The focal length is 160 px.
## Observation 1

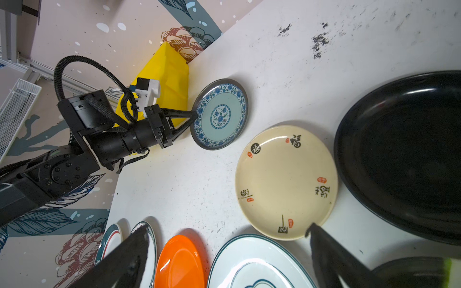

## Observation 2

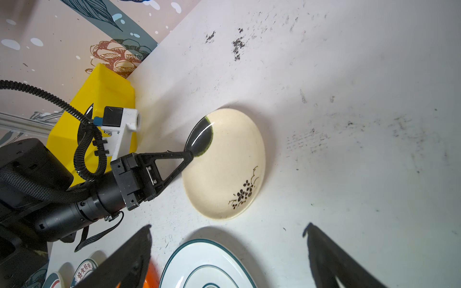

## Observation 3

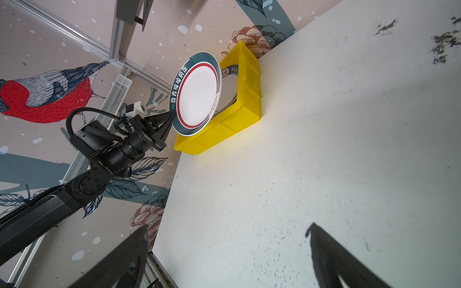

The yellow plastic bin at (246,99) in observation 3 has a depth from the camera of 40 cm.
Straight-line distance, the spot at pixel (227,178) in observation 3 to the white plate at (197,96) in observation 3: 23 cm.
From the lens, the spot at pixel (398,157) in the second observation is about 15 cm away.
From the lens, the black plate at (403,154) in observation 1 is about 17 cm away.
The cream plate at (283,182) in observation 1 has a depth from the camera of 24 cm.
